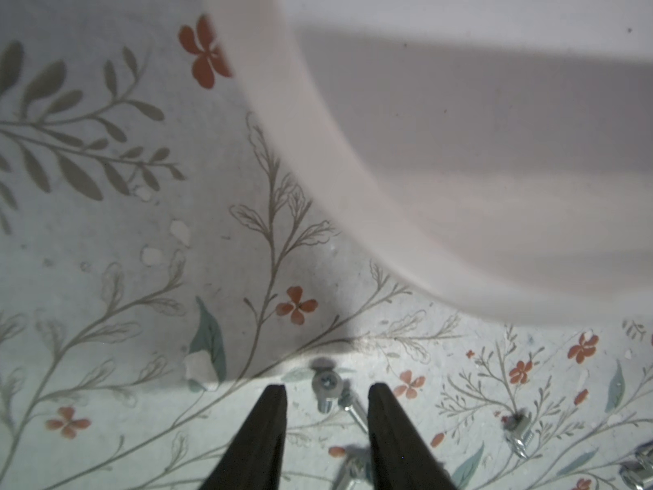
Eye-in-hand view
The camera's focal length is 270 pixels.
Q: Camera-to-spot at pixel (32, 446) range?
[A] 97 millimetres
[B] 53 millimetres
A: A
Q: What's the distance between the spot at pixel (32, 446) and the spot at pixel (214, 176)?
[A] 108 millimetres
[B] 36 millimetres
[C] 20 millimetres
[D] 62 millimetres
A: A
Q: Find the distance between the spot at pixel (38, 426) and the camera.
[A] 95 millimetres
[B] 56 millimetres
A: A
Q: The spot at pixel (403, 64) from the spot at pixel (38, 426), distance?
[A] 98 millimetres
[B] 60 millimetres
[C] 161 millimetres
[D] 37 millimetres
A: C
Q: How far off is the spot at pixel (214, 176) from whoever took this picture?
[A] 84 millimetres
[B] 41 millimetres
[C] 175 millimetres
[D] 362 millimetres
A: A
Q: how far between the spot at pixel (7, 176) and the spot at pixel (421, 163)
[A] 387 millimetres
[B] 214 millimetres
[C] 118 millimetres
A: C
